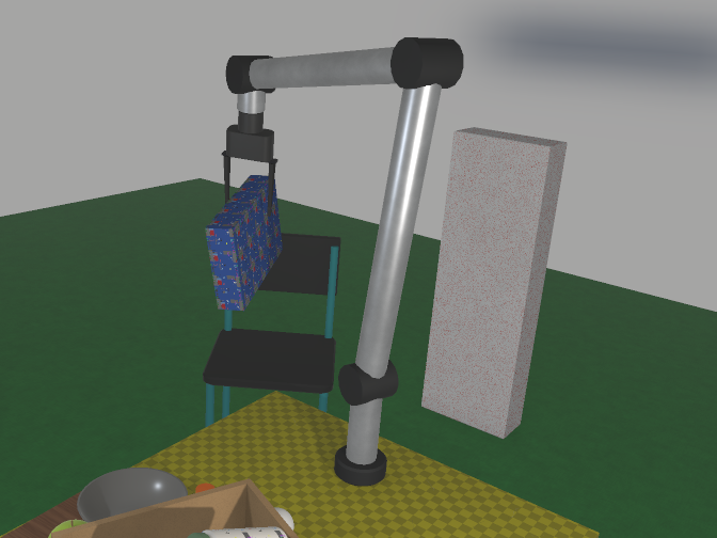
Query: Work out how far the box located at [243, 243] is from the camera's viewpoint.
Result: 162 cm, roughly.
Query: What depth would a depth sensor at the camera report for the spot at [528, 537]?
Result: It's 134 cm away.
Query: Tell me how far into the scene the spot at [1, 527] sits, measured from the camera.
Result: Somewhere near 247 cm.
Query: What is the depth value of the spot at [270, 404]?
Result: Looks like 168 cm.
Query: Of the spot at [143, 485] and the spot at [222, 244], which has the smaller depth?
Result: The nearer one is the spot at [143, 485].
